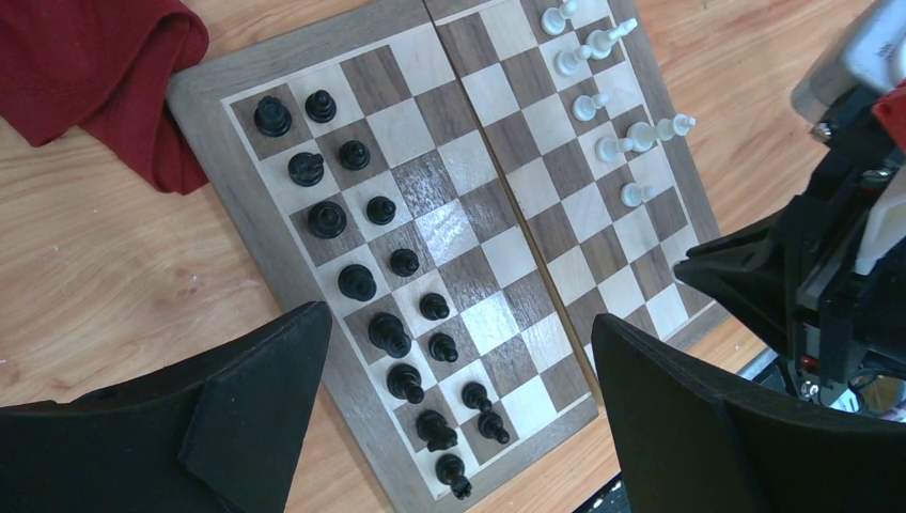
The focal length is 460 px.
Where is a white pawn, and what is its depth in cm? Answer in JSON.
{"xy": [590, 104], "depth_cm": 28.7}
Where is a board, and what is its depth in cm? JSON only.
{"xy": [404, 112], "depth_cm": 25.6}
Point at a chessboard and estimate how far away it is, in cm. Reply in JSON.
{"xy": [536, 257], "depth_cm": 28.9}
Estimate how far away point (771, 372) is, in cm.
40.1
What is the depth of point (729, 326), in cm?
38.1
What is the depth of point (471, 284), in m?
0.275
